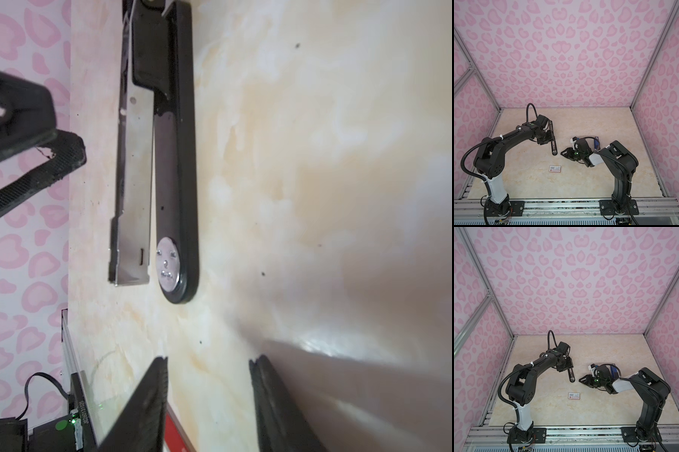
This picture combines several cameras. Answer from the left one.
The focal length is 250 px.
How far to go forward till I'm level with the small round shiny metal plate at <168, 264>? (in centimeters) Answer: around 5.2 cm
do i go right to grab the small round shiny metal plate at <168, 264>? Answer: no
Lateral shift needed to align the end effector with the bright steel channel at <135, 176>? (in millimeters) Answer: 43 mm to the left
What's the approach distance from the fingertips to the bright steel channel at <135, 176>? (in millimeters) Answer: around 89 mm
